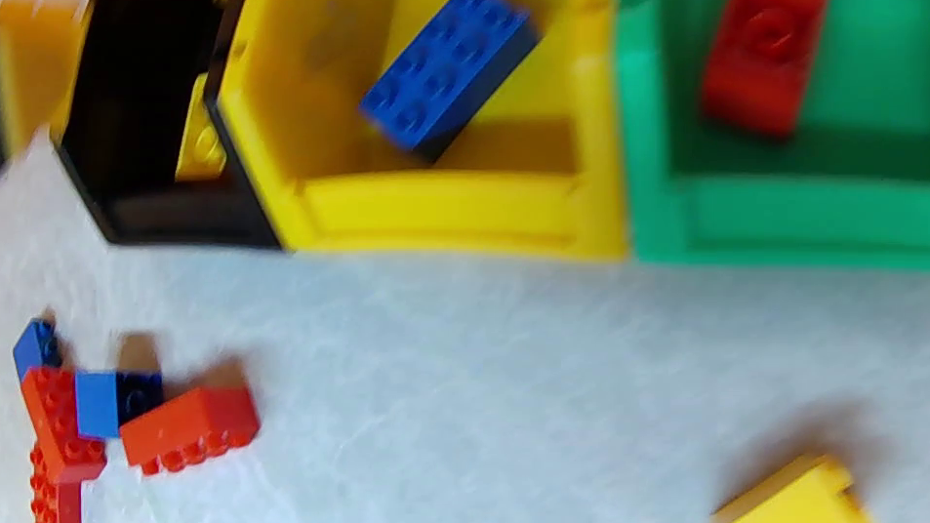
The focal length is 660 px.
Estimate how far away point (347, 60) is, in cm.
23.3
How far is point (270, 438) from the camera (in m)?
0.248
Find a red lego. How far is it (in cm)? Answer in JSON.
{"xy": [757, 71], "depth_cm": 19.0}
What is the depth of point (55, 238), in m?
0.322
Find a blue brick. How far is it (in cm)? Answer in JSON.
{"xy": [458, 60], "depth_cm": 22.3}
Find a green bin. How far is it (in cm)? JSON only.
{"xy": [922, 154], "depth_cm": 19.3}
